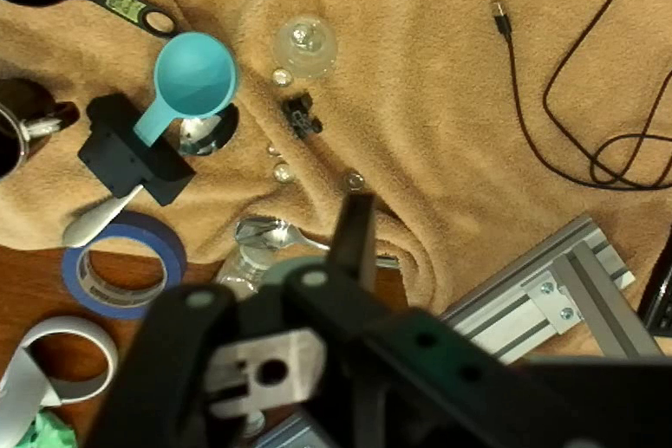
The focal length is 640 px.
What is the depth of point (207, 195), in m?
0.61
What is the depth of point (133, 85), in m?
0.57
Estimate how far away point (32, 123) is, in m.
0.49
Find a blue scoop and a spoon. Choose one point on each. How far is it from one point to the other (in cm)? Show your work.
Blue scoop: pixel (193, 71), depth: about 53.8 cm
Spoon: pixel (263, 231), depth: about 61.2 cm
Offset in the image plane: about 15.1 cm
Depth offset = 61.2 - 53.8 = 7.4 cm
Total distance = sqrt(offset in the image plane^2 + depth offset^2) = sqrt(15.1^2 + 7.4^2) = 16.8 cm
